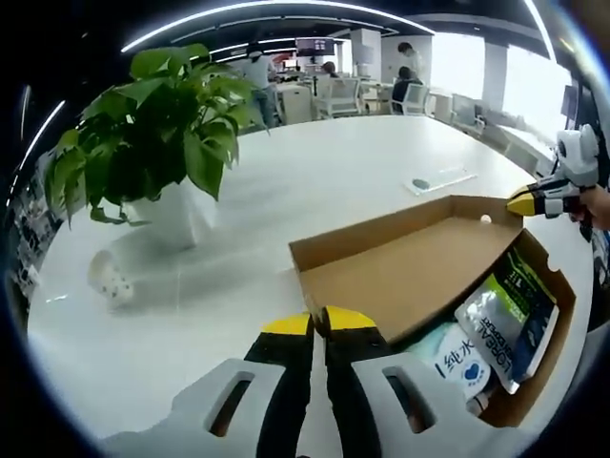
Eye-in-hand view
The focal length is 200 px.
How far does the potted plant at (157, 143) lie from the point of view of this shot (m)? Round it. Leave out the unit.
0.17

Work out how far the raised lid at (410, 272) is from the camera's viewpoint. (in m) Round it. Leave out the unit.
0.18

Based on this photo, what's the distance between the raised lid at (410, 272) and the potted plant at (157, 143) (m)? Round it. Leave out the unit.
0.31

distance camera the point at (289, 231)
(in m) Round it. Leave out the unit.
0.32

Depth estimate for the point at (325, 81), please. (in m) Round it. Leave out the unit.
2.30

I want to know how far the point at (147, 150) is from the camera. (in m) Round it. Leave out the unit.
0.16

